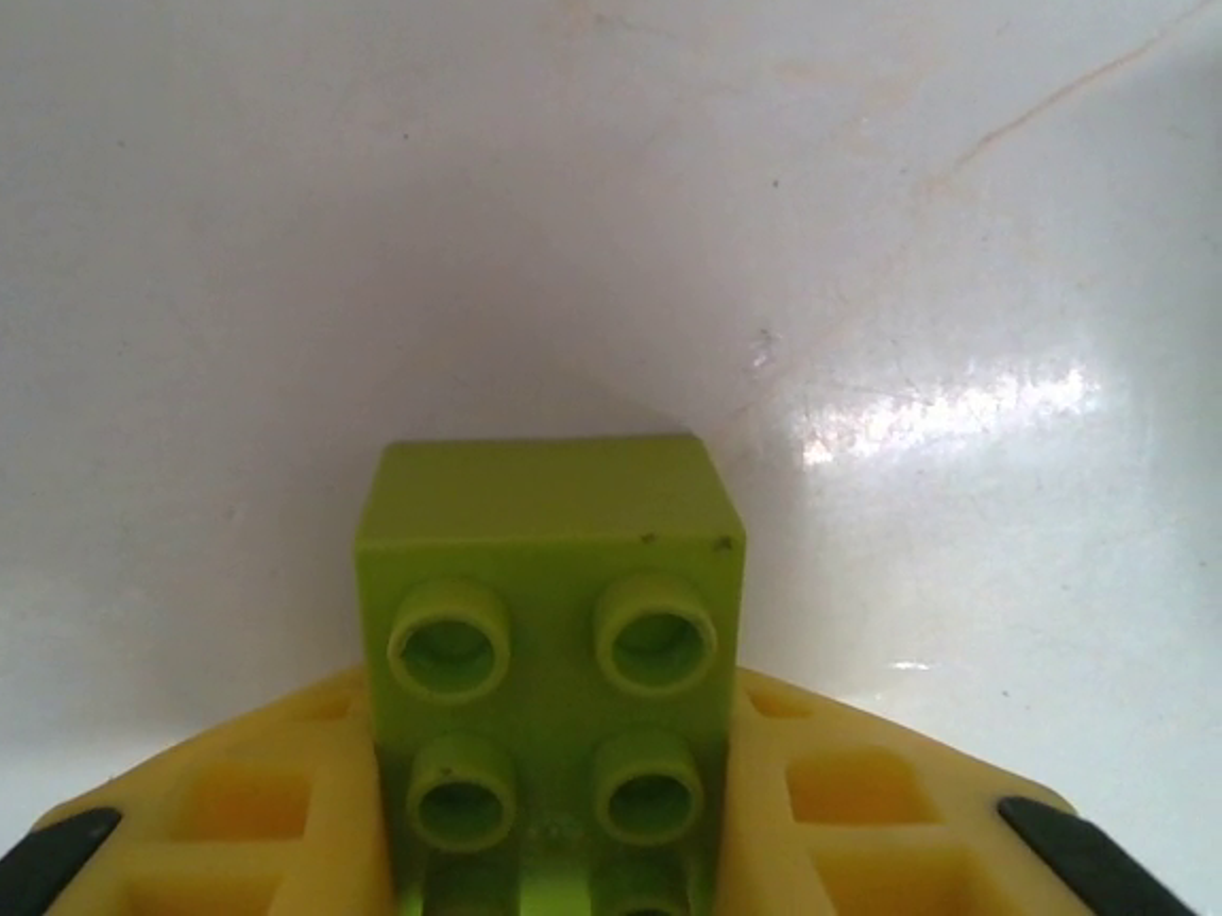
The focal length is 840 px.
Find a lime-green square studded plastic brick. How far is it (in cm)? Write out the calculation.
Position in the image: (549, 585)
Endpoints: (368, 675), (732, 675)
Apparent span = 732 - 368 = 364 px
Real span ≈ 2.9 cm
Depth = focal length × real span / apparent span = 840 × 2.9 / 364 = 6.7 cm
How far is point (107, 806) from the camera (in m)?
0.063
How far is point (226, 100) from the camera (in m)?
0.069
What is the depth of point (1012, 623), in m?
0.093
